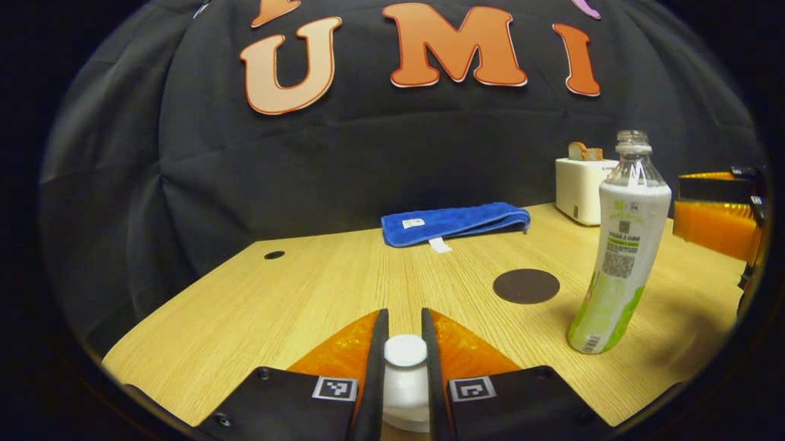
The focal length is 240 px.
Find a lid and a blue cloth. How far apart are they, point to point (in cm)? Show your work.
Lid: pixel (406, 352), depth ~ 9.7 cm
Blue cloth: pixel (460, 221), depth ~ 55.6 cm
Difference in the image plane ~ 14.1 cm
Depth difference = 55.6 - 9.7 = 45.9 cm
Distance = sqrt(difference in the image plane**2 + depth difference**2) = sqrt(14.1**2 + 45.9**2) = 48.0 cm
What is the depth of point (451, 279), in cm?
36.8
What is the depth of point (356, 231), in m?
0.680
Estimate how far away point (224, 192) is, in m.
0.574
